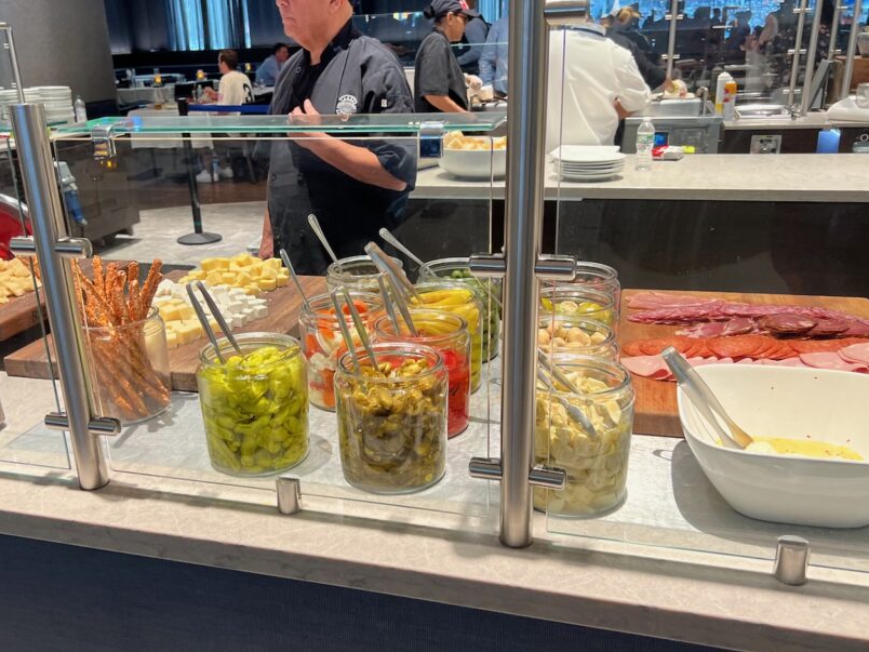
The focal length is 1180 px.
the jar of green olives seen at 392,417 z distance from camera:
1.2 metres
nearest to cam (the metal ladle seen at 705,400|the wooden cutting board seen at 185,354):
the metal ladle
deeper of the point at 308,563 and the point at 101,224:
the point at 101,224
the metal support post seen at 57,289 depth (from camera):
1.2 metres
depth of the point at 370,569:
1.2 metres
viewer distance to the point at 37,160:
1.2 metres
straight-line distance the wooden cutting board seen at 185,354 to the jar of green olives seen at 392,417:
0.4 metres
